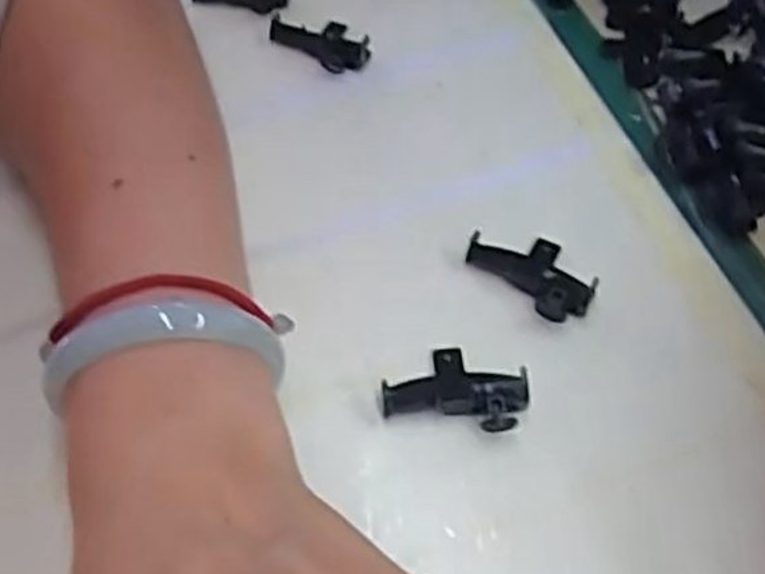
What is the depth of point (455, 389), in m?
0.258
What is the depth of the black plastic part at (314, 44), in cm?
35.9
